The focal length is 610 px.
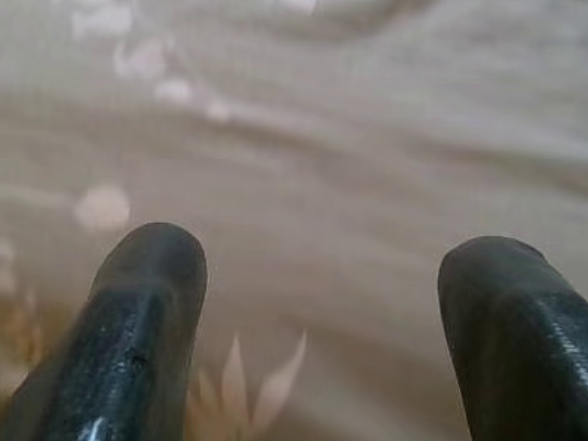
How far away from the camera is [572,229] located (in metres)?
0.266

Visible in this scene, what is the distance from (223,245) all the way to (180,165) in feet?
0.133

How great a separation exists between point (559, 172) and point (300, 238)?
0.126 m

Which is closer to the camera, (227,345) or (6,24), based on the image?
(227,345)

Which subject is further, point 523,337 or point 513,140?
point 513,140

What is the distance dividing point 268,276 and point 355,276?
3.6 centimetres

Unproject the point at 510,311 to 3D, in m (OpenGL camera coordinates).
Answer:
(0.027, -0.011, -0.075)

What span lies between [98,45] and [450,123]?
167mm

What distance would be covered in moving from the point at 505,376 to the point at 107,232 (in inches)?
7.63

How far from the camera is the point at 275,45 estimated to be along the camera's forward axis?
0.286 meters

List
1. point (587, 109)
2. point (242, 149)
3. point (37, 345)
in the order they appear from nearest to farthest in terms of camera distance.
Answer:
1. point (37, 345)
2. point (242, 149)
3. point (587, 109)

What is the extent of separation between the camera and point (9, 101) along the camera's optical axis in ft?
0.840

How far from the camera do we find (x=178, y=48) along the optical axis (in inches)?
10.94

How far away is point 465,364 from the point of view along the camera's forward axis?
9.3 cm

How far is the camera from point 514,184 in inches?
10.68

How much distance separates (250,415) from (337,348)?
4.4 centimetres

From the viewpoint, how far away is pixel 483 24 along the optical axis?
308 millimetres

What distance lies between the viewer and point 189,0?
0.951 feet

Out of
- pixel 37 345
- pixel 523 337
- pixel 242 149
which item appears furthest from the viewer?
pixel 242 149

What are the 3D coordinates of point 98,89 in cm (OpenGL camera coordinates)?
(-8.8, 5.8, -26.4)

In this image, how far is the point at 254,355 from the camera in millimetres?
236

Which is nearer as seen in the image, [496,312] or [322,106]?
[496,312]

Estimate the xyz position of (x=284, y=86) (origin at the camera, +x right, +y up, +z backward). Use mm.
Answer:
(-5, 62, -277)
